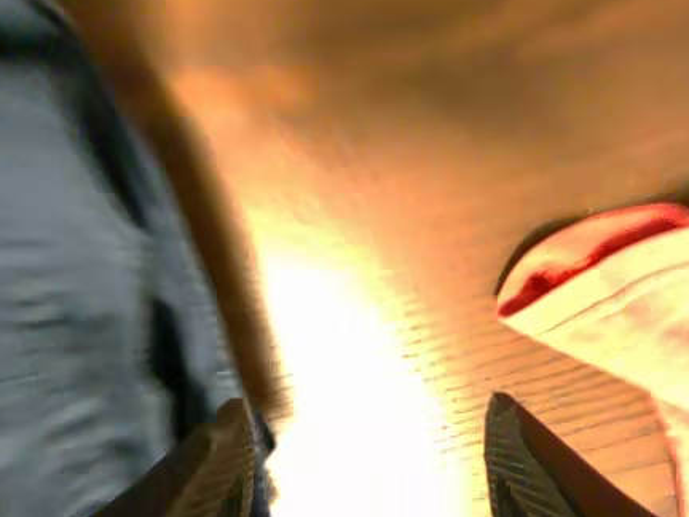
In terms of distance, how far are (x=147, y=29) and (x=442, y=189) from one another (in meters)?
0.107

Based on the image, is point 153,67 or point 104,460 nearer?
point 153,67

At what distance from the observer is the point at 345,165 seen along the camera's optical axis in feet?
0.567

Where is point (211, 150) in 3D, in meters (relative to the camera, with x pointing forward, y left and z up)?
(0.171, 0.044, 0.035)

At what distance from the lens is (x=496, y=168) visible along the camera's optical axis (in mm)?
173

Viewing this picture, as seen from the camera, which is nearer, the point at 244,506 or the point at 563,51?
the point at 244,506

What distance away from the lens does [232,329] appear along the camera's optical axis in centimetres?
18.6

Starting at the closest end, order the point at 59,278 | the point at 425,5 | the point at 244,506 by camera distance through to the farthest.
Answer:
the point at 244,506
the point at 425,5
the point at 59,278

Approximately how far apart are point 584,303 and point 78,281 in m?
0.174

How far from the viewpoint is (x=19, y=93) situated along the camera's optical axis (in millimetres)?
162

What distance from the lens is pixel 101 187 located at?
169 mm

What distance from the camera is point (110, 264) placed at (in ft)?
0.587

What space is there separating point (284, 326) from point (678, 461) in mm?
161

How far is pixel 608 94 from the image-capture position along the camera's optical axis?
0.167 m

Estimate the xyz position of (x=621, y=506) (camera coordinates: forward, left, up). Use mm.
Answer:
(60, -33, -29)

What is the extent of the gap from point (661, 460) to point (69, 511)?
232 millimetres

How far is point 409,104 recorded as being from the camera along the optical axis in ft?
0.551

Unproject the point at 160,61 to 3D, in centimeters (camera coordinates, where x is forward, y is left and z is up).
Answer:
(16.4, 5.8, 6.2)

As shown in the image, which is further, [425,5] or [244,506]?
[425,5]

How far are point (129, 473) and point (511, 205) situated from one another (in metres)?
0.171

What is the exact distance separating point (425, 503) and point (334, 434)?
0.156ft

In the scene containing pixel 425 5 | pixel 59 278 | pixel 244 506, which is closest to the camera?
pixel 244 506

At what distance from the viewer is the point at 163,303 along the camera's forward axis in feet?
0.593
